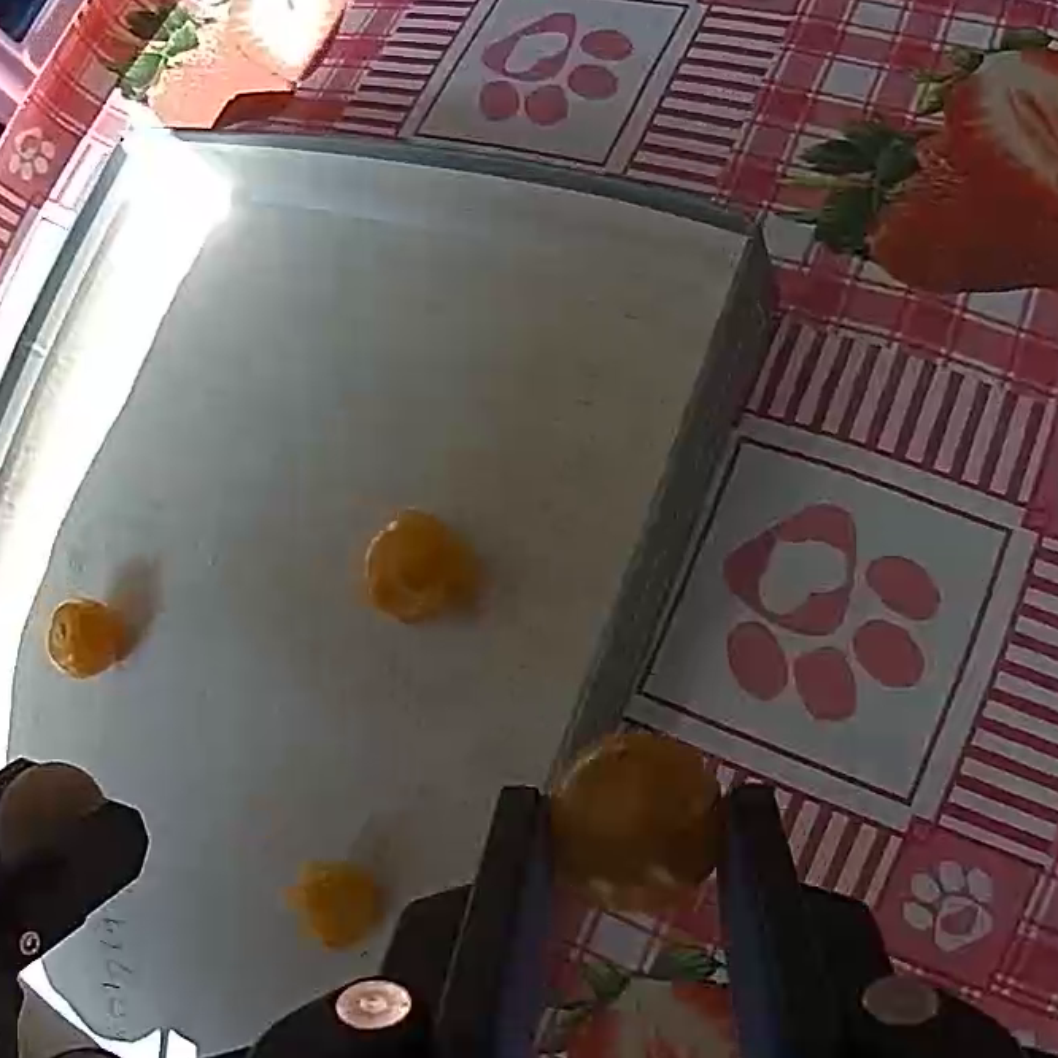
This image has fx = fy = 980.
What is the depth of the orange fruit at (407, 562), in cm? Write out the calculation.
Real size ≈ 2.5 cm
Edge pixels: (377, 532), (456, 611)
Apparent size = √((456 - 377)² + (611 - 532)²) = 112 px
Distance from the camera = focal length × real size / apparent size = 980 × 2.5 / 112 = 21.9 cm
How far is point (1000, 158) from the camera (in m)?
0.21
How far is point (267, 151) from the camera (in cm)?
24.0
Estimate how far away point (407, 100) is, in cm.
27.0
